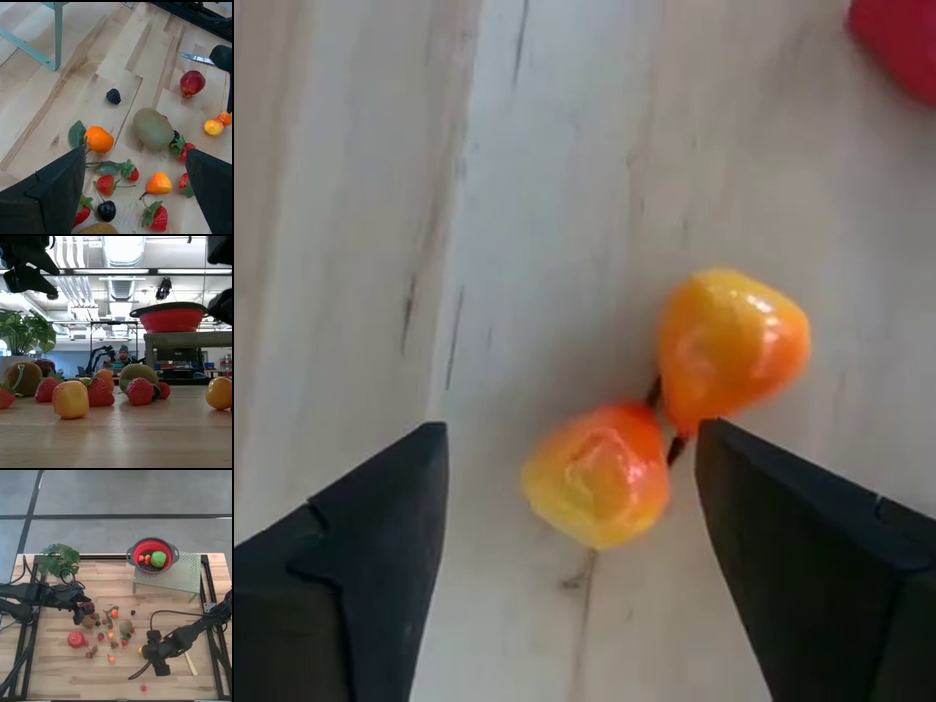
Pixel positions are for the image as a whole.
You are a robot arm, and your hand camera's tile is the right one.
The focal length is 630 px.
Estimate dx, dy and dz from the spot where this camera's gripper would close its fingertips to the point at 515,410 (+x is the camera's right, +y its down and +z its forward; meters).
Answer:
(-0.017, -0.004, 0.042)

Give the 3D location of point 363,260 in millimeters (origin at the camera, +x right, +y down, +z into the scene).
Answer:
(-55, -23, 154)

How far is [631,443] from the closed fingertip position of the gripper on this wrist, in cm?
2.3

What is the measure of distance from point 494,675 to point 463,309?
0.286ft

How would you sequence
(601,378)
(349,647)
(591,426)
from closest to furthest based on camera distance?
(349,647), (591,426), (601,378)

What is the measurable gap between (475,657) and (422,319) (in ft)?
0.268

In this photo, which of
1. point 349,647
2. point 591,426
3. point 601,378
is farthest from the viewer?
point 601,378

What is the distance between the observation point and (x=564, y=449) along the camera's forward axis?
12.9 centimetres

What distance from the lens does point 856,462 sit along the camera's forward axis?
153 mm

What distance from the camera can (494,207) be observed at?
155mm

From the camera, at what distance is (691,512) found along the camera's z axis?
0.151m

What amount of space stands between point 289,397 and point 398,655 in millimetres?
94

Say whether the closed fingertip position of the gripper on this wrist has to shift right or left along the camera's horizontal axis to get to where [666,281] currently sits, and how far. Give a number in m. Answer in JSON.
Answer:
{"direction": "right", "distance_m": 0.019}

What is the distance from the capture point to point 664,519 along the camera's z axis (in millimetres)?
151

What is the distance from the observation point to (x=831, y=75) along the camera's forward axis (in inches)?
6.27

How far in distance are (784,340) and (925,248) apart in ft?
0.172

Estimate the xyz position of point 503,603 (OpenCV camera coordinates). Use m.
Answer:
(-0.019, 0.060, 0.149)

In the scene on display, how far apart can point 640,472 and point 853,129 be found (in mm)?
99

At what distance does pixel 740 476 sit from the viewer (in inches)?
3.51

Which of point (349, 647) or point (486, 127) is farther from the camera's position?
point (486, 127)

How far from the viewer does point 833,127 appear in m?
0.158

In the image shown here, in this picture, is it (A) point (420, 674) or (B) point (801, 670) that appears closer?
(B) point (801, 670)

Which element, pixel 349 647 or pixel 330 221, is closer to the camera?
pixel 349 647

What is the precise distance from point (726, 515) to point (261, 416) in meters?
0.115

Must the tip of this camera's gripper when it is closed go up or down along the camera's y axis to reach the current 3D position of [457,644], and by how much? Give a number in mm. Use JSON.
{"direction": "down", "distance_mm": 51}

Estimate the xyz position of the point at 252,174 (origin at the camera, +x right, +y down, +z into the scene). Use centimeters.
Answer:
(-8.5, -4.5, 15.4)

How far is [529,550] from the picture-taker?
15.0 cm
